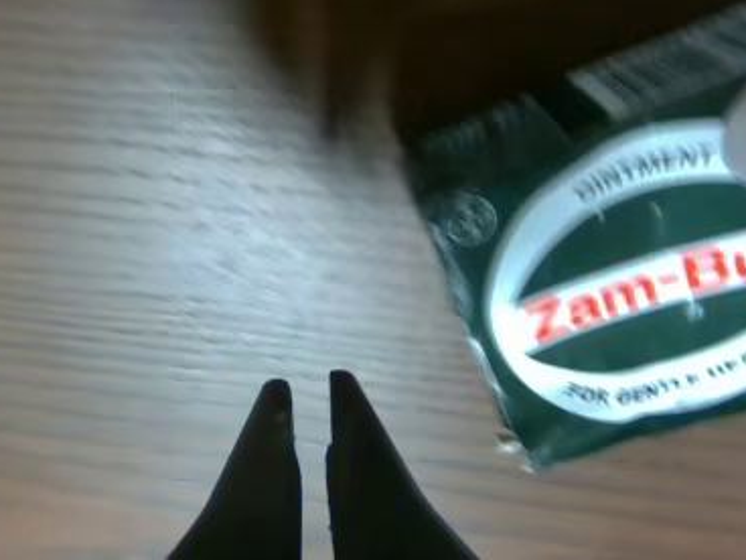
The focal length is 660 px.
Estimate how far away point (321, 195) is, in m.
0.129
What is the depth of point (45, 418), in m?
0.159
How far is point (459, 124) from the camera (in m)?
0.121
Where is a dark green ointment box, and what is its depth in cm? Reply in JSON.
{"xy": [651, 197], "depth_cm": 9.3}
